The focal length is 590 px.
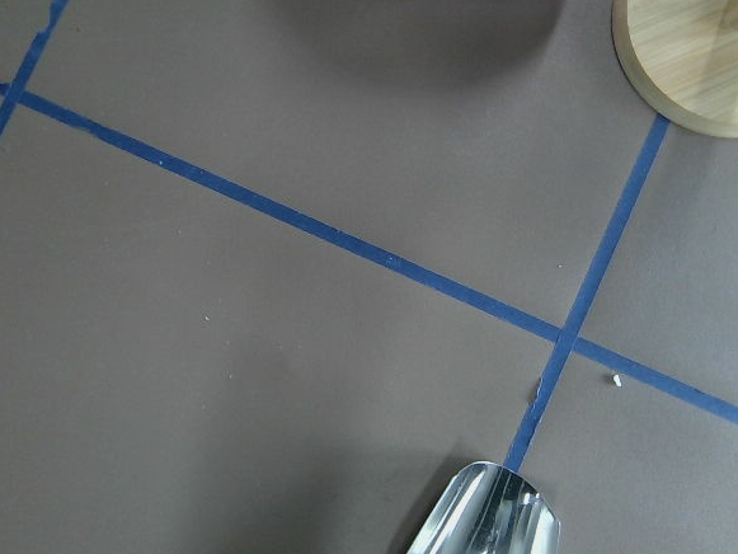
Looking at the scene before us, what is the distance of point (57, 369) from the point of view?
1.237ft

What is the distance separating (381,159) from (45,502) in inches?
12.10

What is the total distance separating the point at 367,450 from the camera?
37.0 cm

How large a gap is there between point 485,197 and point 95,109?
0.866ft

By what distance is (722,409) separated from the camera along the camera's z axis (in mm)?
367

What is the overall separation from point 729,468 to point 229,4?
438 millimetres

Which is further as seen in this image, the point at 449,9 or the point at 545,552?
the point at 449,9

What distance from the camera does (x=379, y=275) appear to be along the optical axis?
0.377 metres

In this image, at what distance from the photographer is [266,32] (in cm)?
39.0

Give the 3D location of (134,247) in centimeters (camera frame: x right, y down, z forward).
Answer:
(-15.3, -1.9, 38.2)

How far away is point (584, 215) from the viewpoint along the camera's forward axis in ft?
1.238

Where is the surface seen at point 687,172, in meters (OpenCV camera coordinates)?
(0.205, -0.067, 0.378)

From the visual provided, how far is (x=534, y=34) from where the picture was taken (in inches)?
15.21

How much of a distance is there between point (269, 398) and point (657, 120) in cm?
30.7

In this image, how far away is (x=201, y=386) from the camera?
37.5cm

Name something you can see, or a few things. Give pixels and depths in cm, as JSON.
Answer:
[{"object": "metal scoop", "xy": [484, 533], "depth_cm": 34.6}]

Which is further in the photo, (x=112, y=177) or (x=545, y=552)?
(x=112, y=177)

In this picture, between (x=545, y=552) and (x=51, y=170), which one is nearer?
(x=545, y=552)
